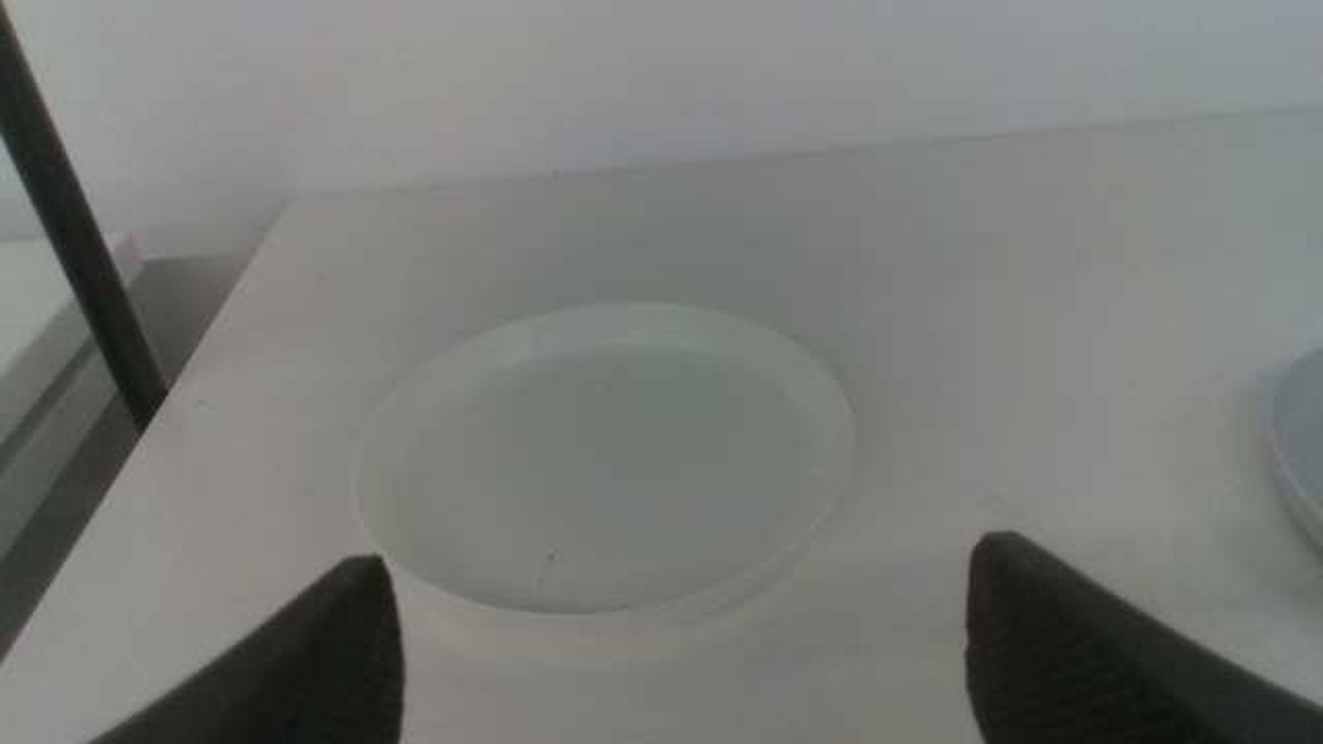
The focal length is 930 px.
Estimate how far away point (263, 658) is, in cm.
8.8
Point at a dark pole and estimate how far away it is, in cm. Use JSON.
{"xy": [81, 218], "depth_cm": 38.6}
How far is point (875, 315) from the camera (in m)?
0.449
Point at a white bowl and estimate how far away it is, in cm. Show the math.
Position in the image: (602, 459)
Edge pixels: (354, 466), (850, 466)
Size in the image = 850 - 354 = 496 px
Real size ≈ 18.3 cm
Depth = focal length × real size / size in the image = 930 × 18.3 / 496 = 34.3 cm
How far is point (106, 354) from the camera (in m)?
0.413
